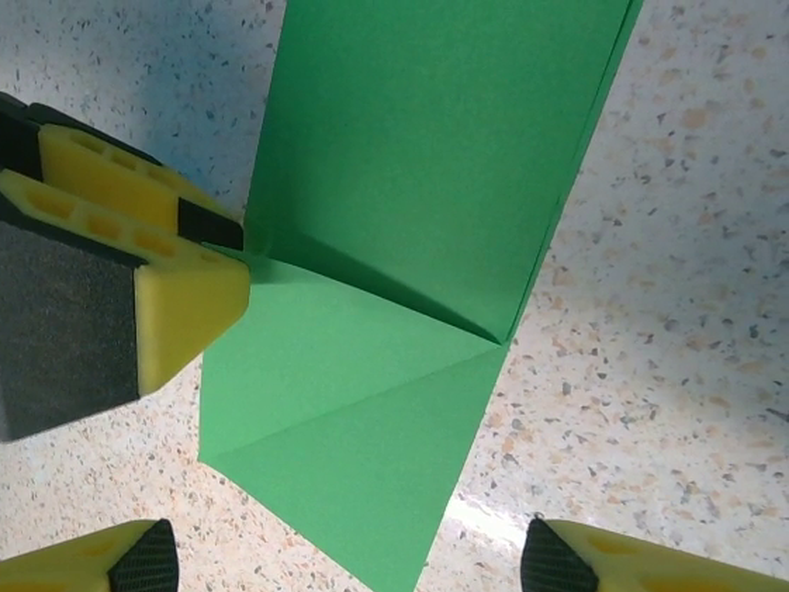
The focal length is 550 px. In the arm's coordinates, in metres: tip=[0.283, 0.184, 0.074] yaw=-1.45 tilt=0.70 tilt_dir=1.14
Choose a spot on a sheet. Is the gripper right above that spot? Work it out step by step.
Sheet: at (424, 155)
Going straight down, the gripper lands at: (493, 448)
Error right in the image ~ -0.020 m
Error up in the image ~ 0.078 m
Image right, in the arm's axes = (cos(yaw), sin(yaw)) = (cos(-1.45), sin(-1.45)) = (0.121, -0.993)
Image up, in the arm's axes = (-sin(yaw), cos(yaw)) = (0.993, 0.121)
Move = error right * image right + error up * image up = -0.020 * (0.121, -0.993) + 0.078 * (0.993, 0.121) = (0.075, 0.029) m
Goal = tip + move = (0.283, 0.184) + (0.075, 0.029) = (0.358, 0.213) m
Length of the move = sqrt(0.075**2 + 0.029**2) = 0.080 m
Lined up (within 0.02 m)? 0.080 >= 0.02, so no
